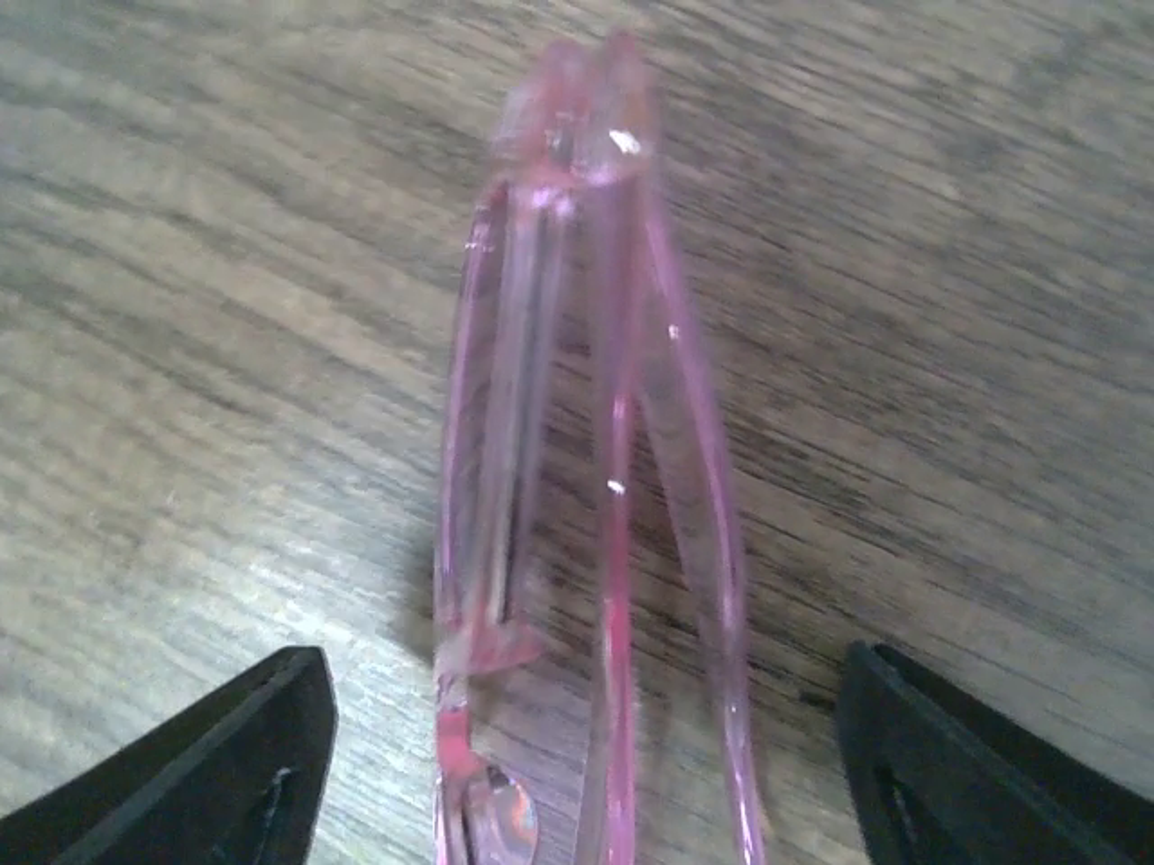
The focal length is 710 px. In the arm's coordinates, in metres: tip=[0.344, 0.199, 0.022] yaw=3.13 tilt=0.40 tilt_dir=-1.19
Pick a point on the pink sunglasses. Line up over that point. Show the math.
Pink sunglasses: pixel (617, 523)
Where the gripper would land: (595, 659)
Error right in the image ≈ 0.004 m
Error up in the image ≈ 0.021 m
Image right, in the arm's axes = (cos(yaw), sin(yaw)) = (cos(3.13), sin(3.13)) = (-1.000, 0.012)
Image up, in the arm's axes = (-sin(yaw), cos(yaw)) = (-0.012, -1.000)
Move = error right · image right + error up · image up = 0.004 · (-1.000, 0.012) + 0.021 · (-0.012, -1.000) = (-0.004, -0.021) m
Target = tip + move = (0.344, 0.199) + (-0.004, -0.021) = (0.340, 0.178) m
Length of the move = √((-0.004)² + (-0.021)²) = 0.021 m
Lined up before moving (within 0.02 m)? 0.021 ≥ 0.02, so no
